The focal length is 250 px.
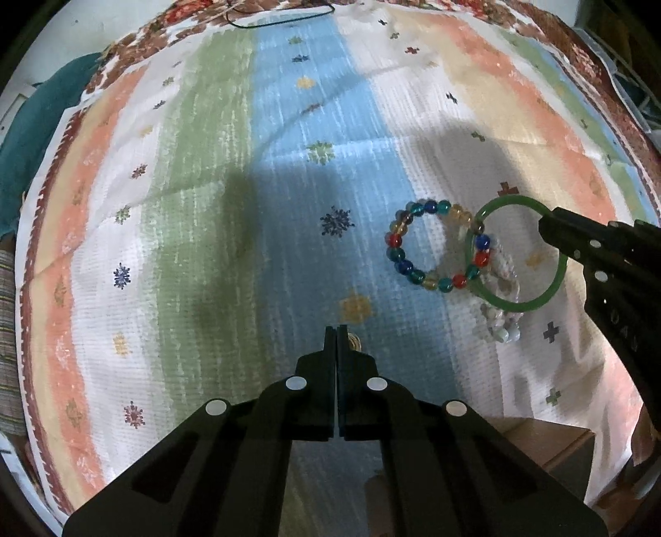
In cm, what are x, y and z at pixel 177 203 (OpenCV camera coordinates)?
(-12.9, -5.7, 17.5)

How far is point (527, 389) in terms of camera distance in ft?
0.435

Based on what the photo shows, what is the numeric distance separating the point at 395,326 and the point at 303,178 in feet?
0.396

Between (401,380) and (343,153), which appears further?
(343,153)

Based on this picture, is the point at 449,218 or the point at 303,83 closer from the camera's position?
the point at 449,218

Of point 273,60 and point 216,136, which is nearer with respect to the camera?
point 216,136

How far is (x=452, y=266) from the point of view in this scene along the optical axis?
15.5 centimetres

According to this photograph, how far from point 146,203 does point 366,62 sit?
27.3 cm

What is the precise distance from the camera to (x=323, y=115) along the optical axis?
18.8cm

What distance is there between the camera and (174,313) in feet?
0.498

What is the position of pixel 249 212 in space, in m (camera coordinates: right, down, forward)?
(-0.061, -0.043, 0.171)

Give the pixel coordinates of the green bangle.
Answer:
[517, 256]

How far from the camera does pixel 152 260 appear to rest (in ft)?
0.533

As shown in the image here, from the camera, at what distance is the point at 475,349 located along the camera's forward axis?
14.3 cm

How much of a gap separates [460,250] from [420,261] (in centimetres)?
3.0

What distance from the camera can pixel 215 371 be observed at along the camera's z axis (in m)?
0.141

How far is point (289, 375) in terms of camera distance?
0.143 m

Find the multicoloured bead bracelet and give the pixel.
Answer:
(430, 246)
